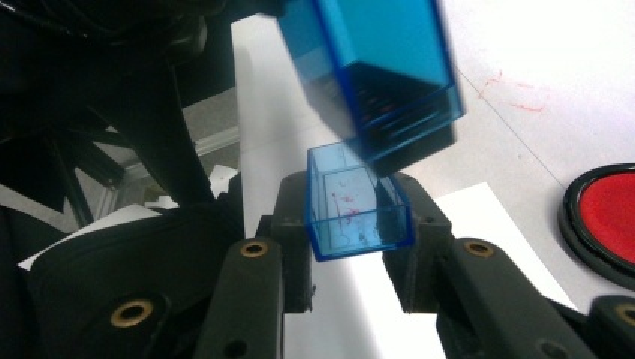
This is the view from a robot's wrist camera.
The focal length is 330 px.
> I need the depth offset of point (219, 71) relative to point (129, 289), please.
Roughly 106.7 cm
> Depth estimate for the faint red scrawl at (517, 93), please. Answer 'skip' if you can't see it.
Roughly 23.6 cm
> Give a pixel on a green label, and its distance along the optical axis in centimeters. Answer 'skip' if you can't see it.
skip
> the depth at point (110, 207)?
Roughly 131.8 cm
